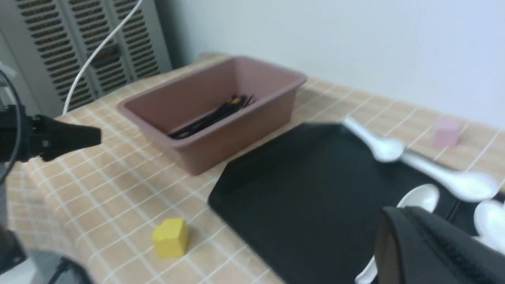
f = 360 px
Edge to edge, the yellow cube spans 0.051 meters.
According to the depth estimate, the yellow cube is 0.470 meters from the camera.
